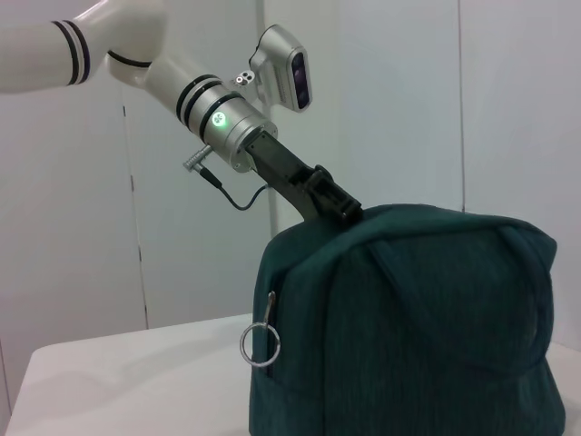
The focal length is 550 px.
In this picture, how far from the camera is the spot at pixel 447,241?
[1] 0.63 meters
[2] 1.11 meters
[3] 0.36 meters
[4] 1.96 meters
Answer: 3
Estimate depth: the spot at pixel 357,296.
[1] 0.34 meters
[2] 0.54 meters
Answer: 1
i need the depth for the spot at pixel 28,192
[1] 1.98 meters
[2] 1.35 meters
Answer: 2
